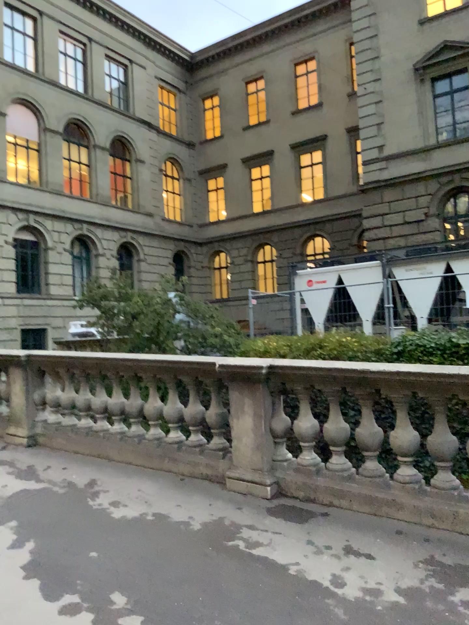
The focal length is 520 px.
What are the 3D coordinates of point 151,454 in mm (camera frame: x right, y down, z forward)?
(-780, 1411, 4949)

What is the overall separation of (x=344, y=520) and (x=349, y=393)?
0.88 metres

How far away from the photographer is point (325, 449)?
4.00 m

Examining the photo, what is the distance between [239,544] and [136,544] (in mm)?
661

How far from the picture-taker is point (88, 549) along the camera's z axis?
3.30 meters

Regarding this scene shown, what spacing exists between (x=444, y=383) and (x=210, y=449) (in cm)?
222

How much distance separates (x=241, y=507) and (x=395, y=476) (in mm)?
1141

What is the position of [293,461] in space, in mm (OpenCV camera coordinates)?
(469, 1224, 4090)

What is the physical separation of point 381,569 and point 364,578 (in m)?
0.15

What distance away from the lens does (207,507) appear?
3898 mm

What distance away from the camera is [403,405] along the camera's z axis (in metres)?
3.61

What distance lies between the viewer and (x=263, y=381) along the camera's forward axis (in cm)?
421

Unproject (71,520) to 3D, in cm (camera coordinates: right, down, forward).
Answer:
(-117, 155, 376)

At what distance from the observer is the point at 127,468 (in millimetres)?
4926

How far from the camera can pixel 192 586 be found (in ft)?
9.33

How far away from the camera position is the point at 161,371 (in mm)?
4867

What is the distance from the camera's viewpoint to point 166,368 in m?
4.82
